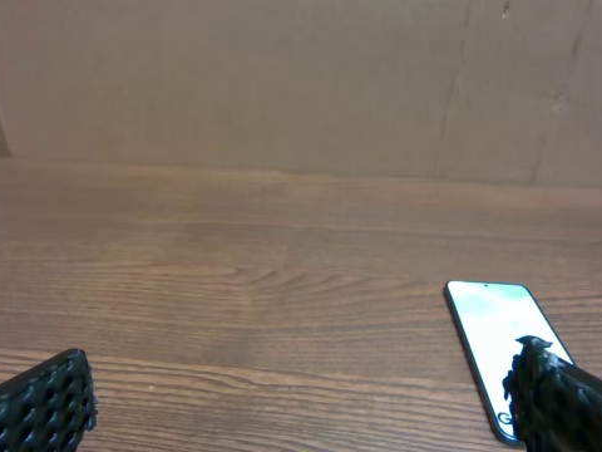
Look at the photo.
In the real scene, point column 211, row 53 and point column 54, row 416 are separated by 56 centimetres, point to point.
Looking through the camera, point column 312, row 335 is about 33 centimetres away.
The depth at point column 237, row 249 is 44 centimetres.
The real-world distance between point column 235, row 294 and point column 427, row 388 is approximately 18 centimetres.
The distance between the camera and point column 415, row 55 comes out to 54 centimetres.
The range from the camera to point column 235, row 294 is 37 centimetres.
Between point column 211, row 53 and point column 427, row 388, the lens is nearest to point column 427, row 388.
In this image, the depth of point column 54, row 416 is roughly 7 centimetres.
